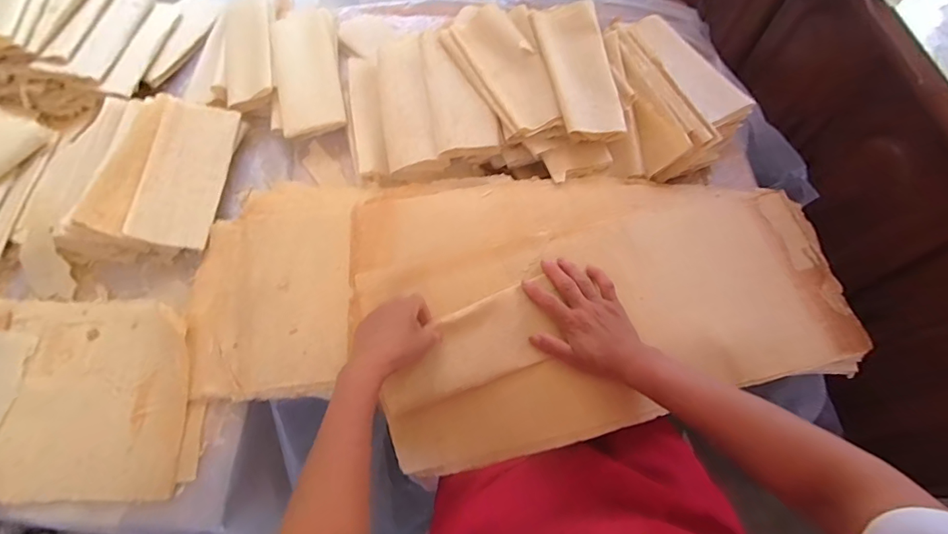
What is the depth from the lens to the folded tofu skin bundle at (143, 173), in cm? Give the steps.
Edge pixels: (168, 96), (116, 260)
Physical span across the view ≈ 27.7 cm
Span in the image = √((168 − 116)² + (260 − 96)²) = 172 px
Focal length ≈ 460 px
Depth = focal length × physical span / span in the image = 460 × 27.7 / 172 = 74.1 cm
